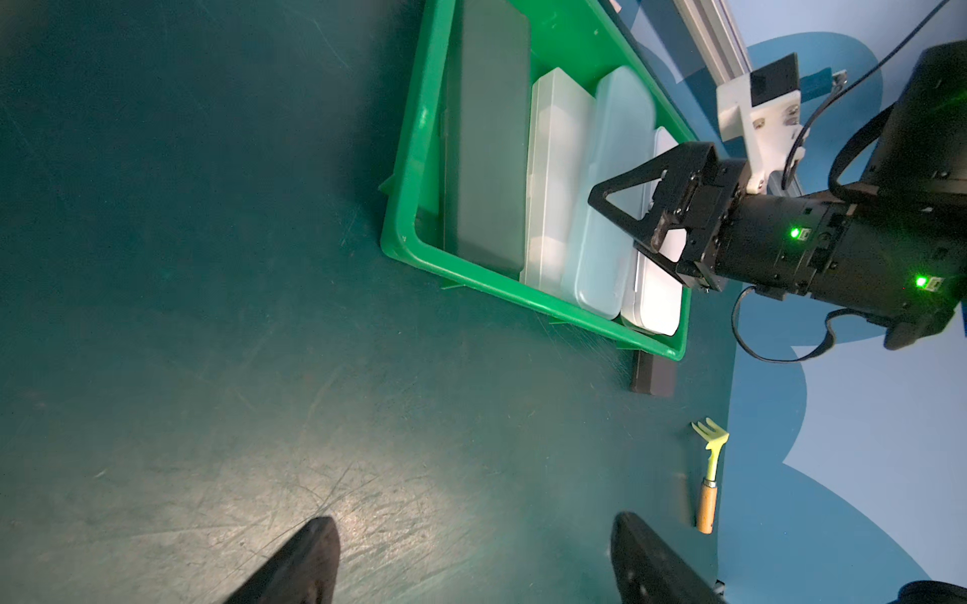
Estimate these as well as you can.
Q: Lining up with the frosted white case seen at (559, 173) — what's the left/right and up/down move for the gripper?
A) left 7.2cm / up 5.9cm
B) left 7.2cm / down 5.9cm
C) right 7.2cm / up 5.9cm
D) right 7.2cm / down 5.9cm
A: C
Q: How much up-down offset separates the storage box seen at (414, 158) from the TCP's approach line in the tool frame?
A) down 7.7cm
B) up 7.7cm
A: B
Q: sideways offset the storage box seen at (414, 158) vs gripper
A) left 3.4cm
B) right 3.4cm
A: A
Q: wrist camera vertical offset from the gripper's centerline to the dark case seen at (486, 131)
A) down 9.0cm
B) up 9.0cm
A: B
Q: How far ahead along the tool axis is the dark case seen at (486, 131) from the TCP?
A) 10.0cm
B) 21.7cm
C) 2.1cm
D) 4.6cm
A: B
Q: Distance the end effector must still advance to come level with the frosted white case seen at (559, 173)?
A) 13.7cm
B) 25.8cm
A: B
